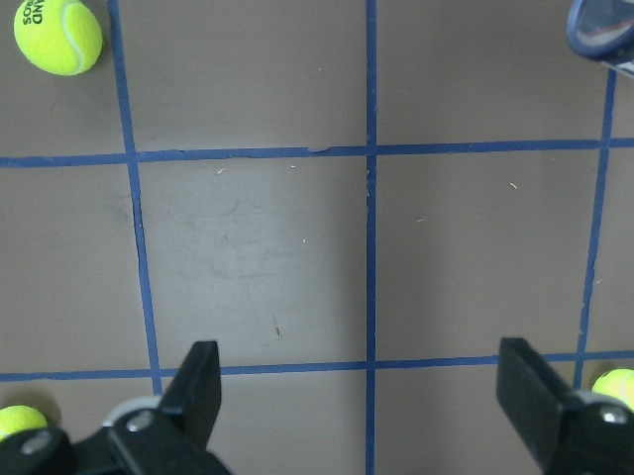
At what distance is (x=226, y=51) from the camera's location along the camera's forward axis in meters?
0.44

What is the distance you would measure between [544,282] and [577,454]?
0.46 m

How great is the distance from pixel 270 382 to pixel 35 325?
260 millimetres

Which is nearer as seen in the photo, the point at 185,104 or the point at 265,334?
the point at 185,104

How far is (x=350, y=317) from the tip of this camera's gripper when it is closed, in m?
0.35

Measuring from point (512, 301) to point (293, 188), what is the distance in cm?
26.8

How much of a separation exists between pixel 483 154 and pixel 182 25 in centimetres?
31.6

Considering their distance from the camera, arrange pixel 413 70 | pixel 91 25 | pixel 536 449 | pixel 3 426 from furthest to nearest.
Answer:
1. pixel 3 426
2. pixel 413 70
3. pixel 91 25
4. pixel 536 449

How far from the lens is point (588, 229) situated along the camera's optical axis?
0.49m

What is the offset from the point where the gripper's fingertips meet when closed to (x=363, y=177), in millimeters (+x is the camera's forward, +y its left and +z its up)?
(309, -27, 98)

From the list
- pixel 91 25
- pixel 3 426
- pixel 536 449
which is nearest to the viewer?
pixel 536 449

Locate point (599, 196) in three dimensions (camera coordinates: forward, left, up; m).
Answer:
(0.481, -0.286, 0.041)

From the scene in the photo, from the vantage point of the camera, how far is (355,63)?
17.41 inches

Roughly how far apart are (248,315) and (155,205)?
0.15 metres

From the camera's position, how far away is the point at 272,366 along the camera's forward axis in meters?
0.52

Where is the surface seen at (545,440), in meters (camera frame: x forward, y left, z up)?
(0.111, -0.053, -0.049)

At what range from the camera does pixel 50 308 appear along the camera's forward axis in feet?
1.61

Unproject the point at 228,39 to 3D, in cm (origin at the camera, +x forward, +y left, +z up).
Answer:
(43.4, 9.0, 18.5)

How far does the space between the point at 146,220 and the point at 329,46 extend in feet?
0.82

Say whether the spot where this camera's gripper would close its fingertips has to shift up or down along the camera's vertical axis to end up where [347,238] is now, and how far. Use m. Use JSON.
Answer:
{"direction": "up", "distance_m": 0.035}

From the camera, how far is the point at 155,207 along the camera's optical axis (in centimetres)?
46.9

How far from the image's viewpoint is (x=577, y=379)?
531 mm

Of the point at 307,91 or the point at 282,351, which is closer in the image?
the point at 307,91

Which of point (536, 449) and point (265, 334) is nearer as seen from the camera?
point (536, 449)

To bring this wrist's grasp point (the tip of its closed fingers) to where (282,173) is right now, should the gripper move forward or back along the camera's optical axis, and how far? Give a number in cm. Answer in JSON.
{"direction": "forward", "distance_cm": 30.5}

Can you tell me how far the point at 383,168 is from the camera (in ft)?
1.53

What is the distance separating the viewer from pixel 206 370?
0.13 metres
